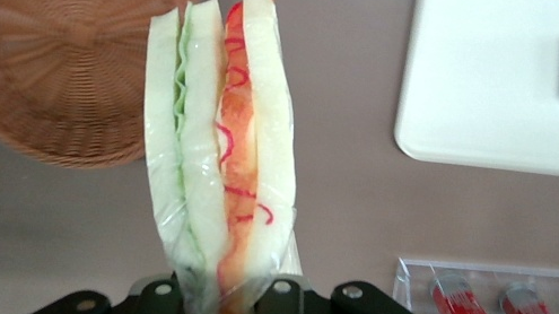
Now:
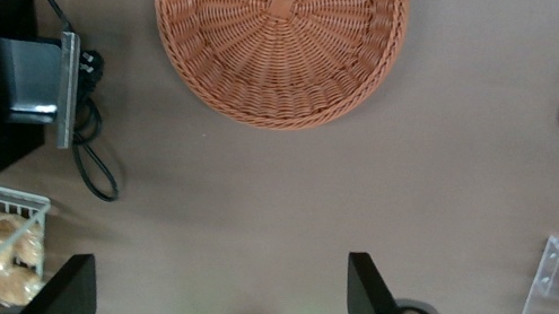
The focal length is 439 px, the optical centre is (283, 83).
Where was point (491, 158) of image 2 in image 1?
[329, 183]
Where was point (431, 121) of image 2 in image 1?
hidden
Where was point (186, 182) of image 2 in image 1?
[13, 230]
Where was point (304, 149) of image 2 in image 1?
[134, 186]
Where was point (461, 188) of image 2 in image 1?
[303, 215]
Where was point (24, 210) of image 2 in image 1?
out of view
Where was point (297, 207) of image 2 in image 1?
[136, 248]
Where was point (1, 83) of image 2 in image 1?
out of view
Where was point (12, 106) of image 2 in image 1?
out of view
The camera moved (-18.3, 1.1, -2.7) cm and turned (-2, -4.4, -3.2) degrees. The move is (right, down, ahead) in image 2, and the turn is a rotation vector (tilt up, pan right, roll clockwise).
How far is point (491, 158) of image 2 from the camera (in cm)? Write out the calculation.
In image 1: (329, 183)
Lens distortion: small
Without the rotation = (329, 183) rotated by (2, 4.4, 3.2) degrees = (358, 171)
Parallax in x = 358 - 491 = -133 px
Pixels from centre = 358 - 283 = 75 px
Depth = (focal length * move right - pixels from centre * move ahead) / parallax = (439 * (-18.3) - 75 * (-2.7)) / (-133) = (-8033.7 - (-202.5)) / (-133) = -7831.2 / (-133) = 58.9 cm
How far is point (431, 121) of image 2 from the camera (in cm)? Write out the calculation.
In image 1: hidden, so can't triangulate
Estimated depth ~ 57.7 cm
